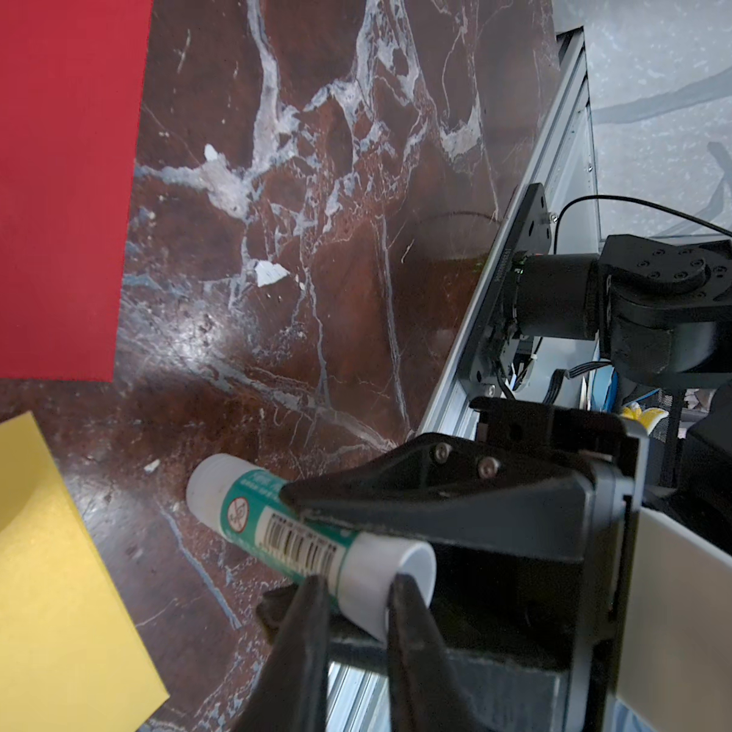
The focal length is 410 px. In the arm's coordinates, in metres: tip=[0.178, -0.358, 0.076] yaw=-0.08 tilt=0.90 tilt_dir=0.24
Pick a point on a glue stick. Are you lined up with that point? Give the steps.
Glue stick: at (239, 511)
Going straight down, the gripper lands at: (266, 537)
Offset right in the image ~ 0.002 m
Offset up in the image ~ 0.001 m
Image right, in the arm's axes = (cos(yaw), sin(yaw)) = (cos(-0.08), sin(-0.08)) = (0.997, -0.080)
Image up, in the arm's axes = (-sin(yaw), cos(yaw)) = (0.080, 0.997)
Move = offset right * image right + offset up * image up = 0.002 * (0.997, -0.080) + 0.001 * (0.080, 0.997) = (0.002, 0.001) m
Target = tip + move = (0.178, -0.358) + (0.002, 0.001) = (0.180, -0.357) m
Length of the move = sqrt(0.002**2 + 0.001**2) = 0.002 m
Lined up (within 0.02 m)? 0.002 < 0.02, so yes
